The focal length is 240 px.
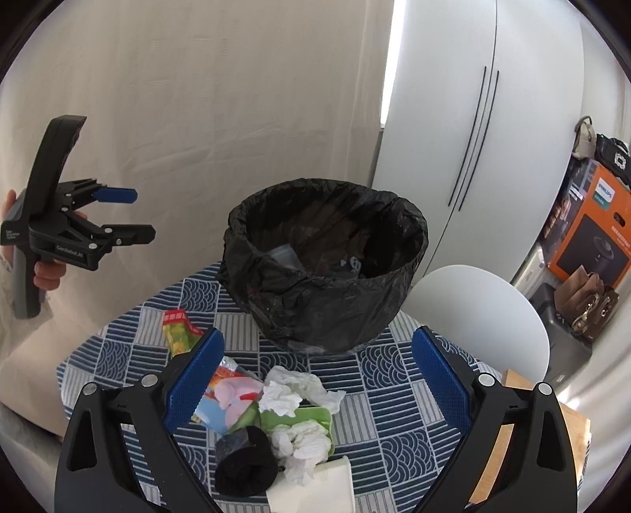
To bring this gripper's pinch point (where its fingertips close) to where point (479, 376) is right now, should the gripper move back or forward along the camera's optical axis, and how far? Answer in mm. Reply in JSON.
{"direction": "back", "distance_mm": 63}

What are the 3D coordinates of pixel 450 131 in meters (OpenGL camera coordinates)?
(0.665, 0.633, -0.920)

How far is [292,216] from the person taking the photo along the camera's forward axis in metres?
0.402

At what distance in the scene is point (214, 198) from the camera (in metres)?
0.615

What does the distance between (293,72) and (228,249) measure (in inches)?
25.00

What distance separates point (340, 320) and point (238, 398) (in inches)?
5.94

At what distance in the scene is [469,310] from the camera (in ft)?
1.453

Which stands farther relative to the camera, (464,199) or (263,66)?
(464,199)

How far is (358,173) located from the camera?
119.2cm

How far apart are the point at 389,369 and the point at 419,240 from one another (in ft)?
0.649

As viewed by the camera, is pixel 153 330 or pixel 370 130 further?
pixel 370 130

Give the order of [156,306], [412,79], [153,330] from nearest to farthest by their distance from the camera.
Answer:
[153,330] → [156,306] → [412,79]

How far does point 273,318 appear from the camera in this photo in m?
0.252

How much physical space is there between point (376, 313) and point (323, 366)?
6.10 inches

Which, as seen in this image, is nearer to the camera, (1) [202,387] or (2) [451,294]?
(1) [202,387]

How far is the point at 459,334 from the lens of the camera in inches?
17.87

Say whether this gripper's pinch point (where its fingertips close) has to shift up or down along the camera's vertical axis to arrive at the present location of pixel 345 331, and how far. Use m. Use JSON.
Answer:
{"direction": "down", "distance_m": 0.029}

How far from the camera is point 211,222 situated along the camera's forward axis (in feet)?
2.110

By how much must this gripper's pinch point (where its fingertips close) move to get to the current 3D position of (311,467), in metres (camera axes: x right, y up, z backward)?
(-0.004, -0.167, -0.048)

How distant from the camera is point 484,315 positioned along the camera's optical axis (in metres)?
0.424

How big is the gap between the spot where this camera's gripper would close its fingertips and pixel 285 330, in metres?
0.129

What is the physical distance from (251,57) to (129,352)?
2.311ft

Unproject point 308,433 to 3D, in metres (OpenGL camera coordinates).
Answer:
(-0.006, -0.189, -0.219)

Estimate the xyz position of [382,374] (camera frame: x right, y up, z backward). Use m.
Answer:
(0.102, -0.167, -0.326)

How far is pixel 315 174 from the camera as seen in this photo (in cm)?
91.0

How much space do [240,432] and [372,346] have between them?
239 millimetres

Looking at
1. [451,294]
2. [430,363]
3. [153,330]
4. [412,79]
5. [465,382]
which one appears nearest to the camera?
[465,382]
